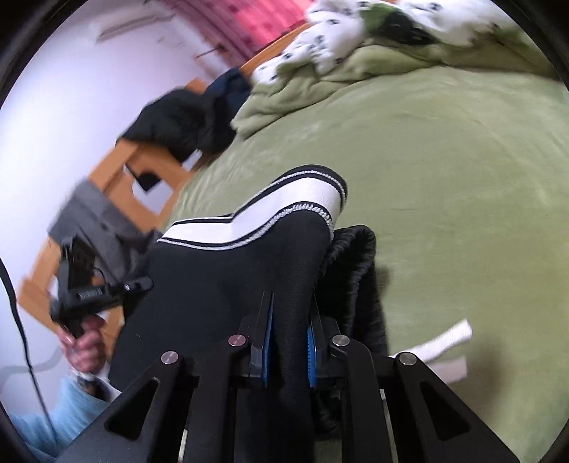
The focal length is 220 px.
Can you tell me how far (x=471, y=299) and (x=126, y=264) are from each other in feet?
2.615

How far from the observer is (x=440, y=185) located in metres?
0.177

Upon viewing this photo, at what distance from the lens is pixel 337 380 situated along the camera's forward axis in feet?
0.207

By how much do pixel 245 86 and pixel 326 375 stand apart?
1086 millimetres

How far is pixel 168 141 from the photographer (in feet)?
2.371

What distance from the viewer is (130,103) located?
1.110 m

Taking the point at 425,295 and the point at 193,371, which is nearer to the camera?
the point at 193,371

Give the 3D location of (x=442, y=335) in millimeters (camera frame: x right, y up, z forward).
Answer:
(105, -63, 112)

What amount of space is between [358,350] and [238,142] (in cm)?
91.9

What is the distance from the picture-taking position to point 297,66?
1.600ft

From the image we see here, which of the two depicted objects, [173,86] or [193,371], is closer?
[193,371]

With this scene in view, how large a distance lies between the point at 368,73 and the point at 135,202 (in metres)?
0.871

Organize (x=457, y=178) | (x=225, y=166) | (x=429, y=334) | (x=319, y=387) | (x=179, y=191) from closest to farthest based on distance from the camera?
(x=319, y=387), (x=429, y=334), (x=457, y=178), (x=225, y=166), (x=179, y=191)

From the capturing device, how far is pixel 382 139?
275 mm

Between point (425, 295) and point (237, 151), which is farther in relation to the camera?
point (237, 151)

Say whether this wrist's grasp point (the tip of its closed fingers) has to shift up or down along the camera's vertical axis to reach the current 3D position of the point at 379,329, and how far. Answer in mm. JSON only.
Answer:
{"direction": "down", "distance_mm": 25}

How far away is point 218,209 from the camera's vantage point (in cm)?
48.1

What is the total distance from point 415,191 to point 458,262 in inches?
3.59

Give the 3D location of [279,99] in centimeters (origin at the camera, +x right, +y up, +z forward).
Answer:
(-2.9, 45.2, 58.7)

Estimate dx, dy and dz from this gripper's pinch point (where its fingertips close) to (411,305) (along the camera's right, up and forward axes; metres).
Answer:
(0.091, -0.010, 0.012)

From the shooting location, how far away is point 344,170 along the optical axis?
284 millimetres

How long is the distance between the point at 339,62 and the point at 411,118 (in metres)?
0.355

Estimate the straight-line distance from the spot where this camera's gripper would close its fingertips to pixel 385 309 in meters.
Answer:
0.078

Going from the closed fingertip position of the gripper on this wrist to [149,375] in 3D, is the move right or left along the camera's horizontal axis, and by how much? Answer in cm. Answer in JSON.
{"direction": "left", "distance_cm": 4.8}

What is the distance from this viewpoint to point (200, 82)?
0.870m

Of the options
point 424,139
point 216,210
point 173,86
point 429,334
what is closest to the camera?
point 429,334

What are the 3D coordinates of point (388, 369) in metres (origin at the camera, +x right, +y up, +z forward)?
(0.036, -0.046, 0.064)
